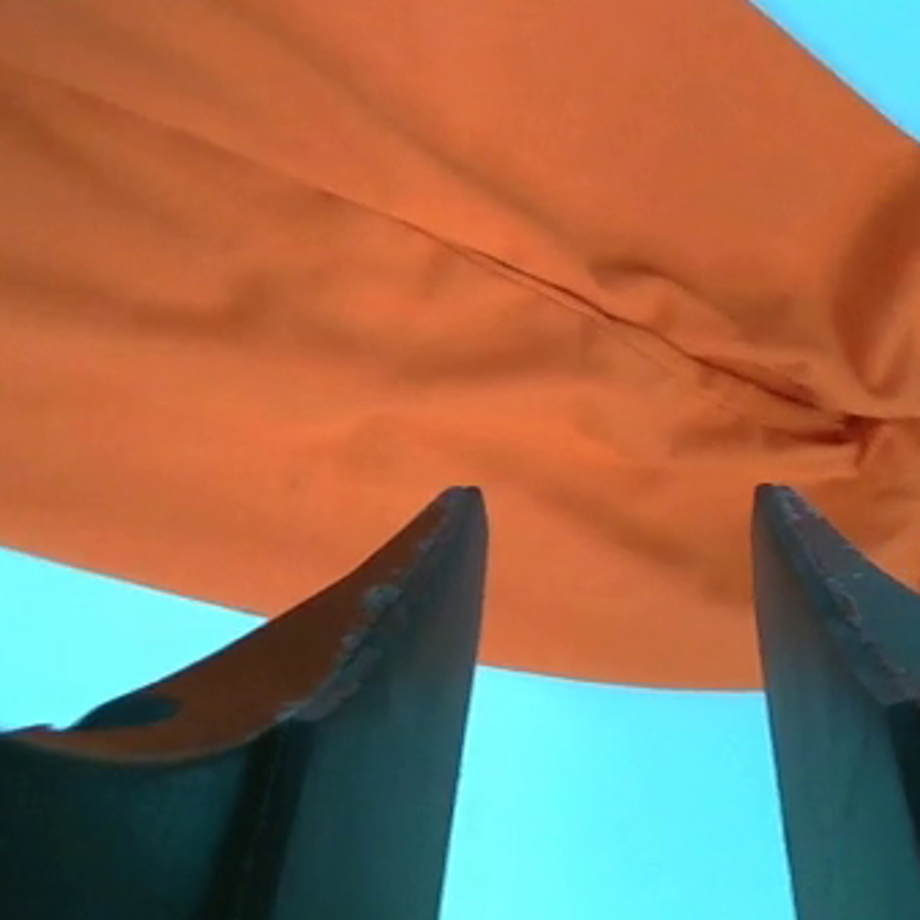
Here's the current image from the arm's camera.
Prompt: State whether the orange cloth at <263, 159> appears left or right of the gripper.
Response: Left, as far as I can tell.

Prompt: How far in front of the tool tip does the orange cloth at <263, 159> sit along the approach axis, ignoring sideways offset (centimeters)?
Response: 10.6 centimeters.

